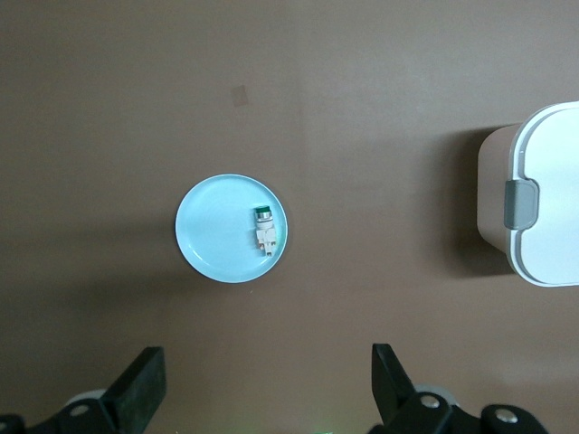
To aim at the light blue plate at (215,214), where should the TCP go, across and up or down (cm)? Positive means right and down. [-11.9, -3.5]
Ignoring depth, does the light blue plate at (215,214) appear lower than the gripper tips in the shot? no
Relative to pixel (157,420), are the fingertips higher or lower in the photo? higher
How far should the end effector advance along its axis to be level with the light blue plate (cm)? 43.0
